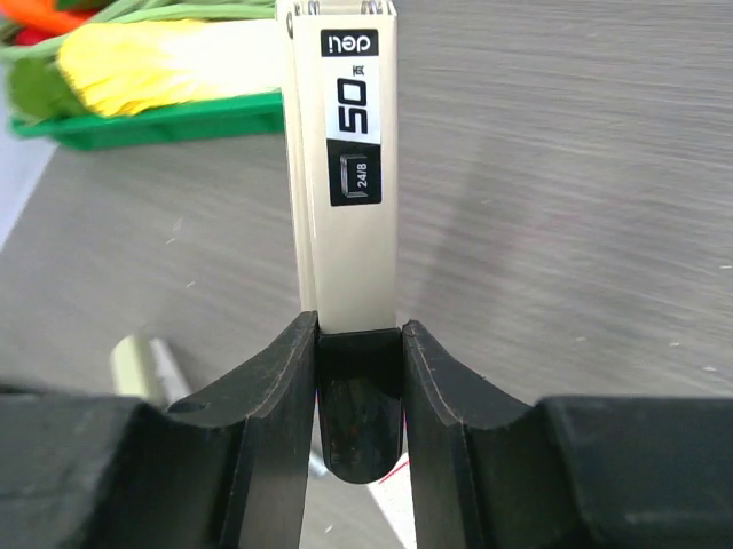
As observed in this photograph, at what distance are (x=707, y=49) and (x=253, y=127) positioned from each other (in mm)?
359

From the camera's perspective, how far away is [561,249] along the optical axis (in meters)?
0.309

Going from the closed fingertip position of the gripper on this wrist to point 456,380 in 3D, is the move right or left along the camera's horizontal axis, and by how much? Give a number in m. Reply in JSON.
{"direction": "right", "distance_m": 0.021}

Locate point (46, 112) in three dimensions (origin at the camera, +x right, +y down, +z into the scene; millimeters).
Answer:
(-315, -158, 434)

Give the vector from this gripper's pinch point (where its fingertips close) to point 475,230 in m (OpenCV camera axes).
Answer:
(0.083, -0.050, 0.184)

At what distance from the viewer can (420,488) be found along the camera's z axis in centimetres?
11.0

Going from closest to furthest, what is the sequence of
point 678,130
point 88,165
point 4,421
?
point 4,421 → point 678,130 → point 88,165

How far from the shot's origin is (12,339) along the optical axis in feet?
1.567

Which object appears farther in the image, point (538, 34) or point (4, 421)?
point (538, 34)

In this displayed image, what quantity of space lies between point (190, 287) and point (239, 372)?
13.59 inches

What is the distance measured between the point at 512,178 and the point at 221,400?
304 millimetres

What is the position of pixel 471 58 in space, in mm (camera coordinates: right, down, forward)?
(86, -181, 374)

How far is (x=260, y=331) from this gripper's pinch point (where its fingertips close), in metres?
0.243

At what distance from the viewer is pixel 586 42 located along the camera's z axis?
342 mm

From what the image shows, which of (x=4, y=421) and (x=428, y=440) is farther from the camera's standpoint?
(x=428, y=440)

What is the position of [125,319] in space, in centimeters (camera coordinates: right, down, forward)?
(-23.4, 4.4, 42.9)

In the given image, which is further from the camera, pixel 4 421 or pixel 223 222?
pixel 223 222

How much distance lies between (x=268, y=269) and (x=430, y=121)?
0.606 feet

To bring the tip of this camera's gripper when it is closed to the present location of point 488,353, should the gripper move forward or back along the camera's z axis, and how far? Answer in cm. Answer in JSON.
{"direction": "forward", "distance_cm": 15.8}

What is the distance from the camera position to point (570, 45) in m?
0.346

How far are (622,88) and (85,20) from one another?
460 mm

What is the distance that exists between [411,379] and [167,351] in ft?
1.119

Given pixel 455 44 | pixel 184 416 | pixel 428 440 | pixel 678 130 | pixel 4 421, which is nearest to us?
pixel 4 421

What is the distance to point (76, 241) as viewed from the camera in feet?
1.584

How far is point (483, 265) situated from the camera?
1.065 feet

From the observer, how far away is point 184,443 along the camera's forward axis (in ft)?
0.147

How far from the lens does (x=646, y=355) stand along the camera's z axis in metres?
0.275
